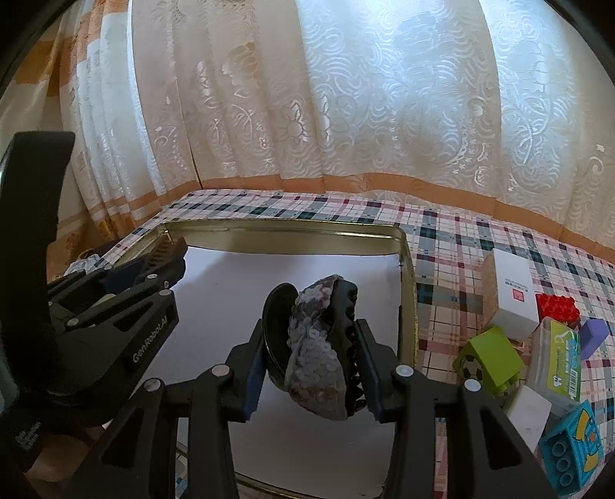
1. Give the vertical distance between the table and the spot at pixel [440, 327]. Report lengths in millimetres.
0
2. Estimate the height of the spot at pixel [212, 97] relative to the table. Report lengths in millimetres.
207
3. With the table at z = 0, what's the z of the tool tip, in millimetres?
44
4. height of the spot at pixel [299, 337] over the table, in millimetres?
68
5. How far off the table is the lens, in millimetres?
153
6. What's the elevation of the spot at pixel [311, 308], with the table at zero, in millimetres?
70
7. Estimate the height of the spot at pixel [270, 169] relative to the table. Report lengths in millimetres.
42
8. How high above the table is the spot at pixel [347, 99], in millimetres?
158
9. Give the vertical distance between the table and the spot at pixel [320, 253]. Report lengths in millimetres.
16
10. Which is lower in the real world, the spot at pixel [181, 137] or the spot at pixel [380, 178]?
spot at pixel [380, 178]
